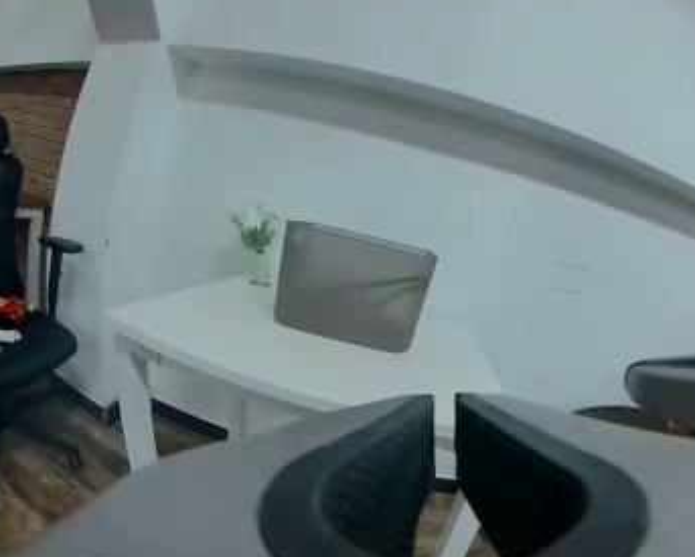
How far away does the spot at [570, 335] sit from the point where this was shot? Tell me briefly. Looking through the camera, the spot at [570, 335] is about 93.1 cm away.
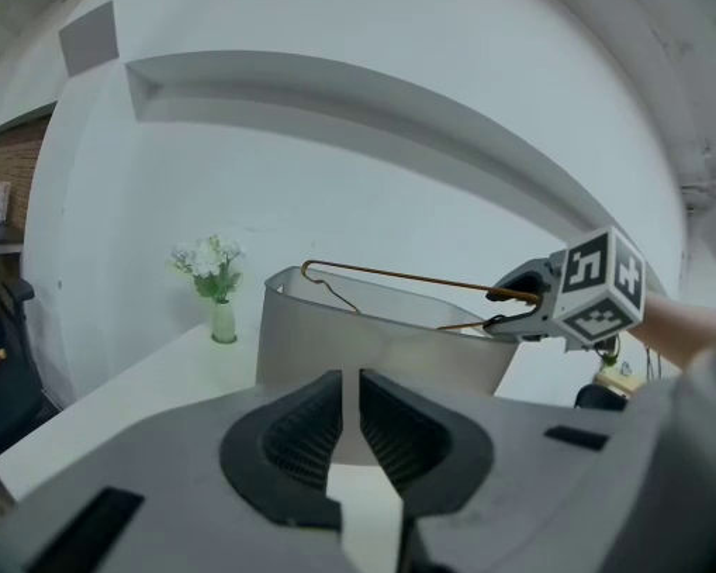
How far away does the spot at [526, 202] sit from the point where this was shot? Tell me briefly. Looking through the camera, the spot at [526, 202] is about 61.2 cm away.
